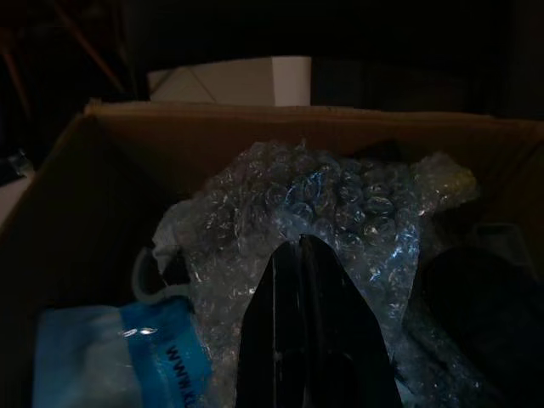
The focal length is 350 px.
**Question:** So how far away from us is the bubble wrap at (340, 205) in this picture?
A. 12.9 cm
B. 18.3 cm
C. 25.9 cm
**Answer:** A.

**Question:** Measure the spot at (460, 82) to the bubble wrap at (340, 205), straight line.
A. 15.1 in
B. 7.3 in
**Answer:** A.

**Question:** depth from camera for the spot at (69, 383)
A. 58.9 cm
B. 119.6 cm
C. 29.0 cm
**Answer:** C.

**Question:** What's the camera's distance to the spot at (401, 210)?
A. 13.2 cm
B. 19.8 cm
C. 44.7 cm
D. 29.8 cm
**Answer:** A.

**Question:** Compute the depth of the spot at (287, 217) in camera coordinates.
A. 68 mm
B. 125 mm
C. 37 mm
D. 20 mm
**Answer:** B.

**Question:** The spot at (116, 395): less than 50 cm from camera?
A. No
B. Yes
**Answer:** B.

